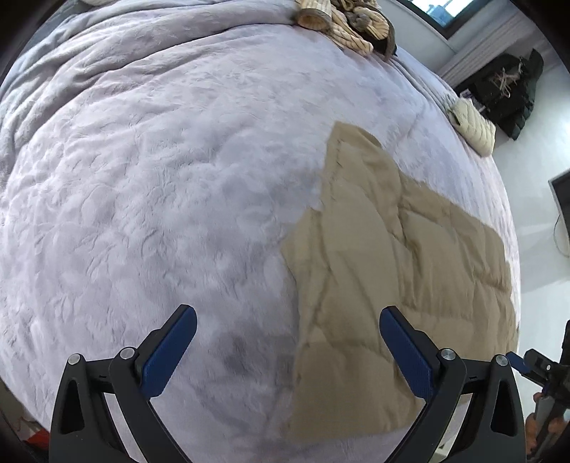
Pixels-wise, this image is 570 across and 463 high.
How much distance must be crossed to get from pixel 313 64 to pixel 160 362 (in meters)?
0.523

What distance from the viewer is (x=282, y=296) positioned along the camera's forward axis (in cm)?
18.2

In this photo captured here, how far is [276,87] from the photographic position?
0.924 ft

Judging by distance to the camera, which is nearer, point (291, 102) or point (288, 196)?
point (288, 196)

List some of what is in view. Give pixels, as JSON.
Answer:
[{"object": "jacket", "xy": [392, 285]}]

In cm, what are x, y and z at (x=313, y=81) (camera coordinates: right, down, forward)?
(4.8, -29.3, 31.9)

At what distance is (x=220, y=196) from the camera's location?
0.649 ft

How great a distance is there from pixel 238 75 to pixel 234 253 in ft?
0.937

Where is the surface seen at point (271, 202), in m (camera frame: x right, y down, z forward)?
(-0.014, -0.040, 0.212)

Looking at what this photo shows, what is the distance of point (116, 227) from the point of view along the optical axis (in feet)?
0.501

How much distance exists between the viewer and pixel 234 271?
182 millimetres

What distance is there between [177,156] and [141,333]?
171 mm

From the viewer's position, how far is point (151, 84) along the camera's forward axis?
21.1 centimetres

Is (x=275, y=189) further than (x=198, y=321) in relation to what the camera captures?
Yes

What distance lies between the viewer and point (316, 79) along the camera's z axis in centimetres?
32.4

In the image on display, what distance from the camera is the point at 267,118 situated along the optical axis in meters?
0.251

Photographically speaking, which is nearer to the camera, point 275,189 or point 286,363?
point 286,363

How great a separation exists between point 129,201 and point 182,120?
117mm
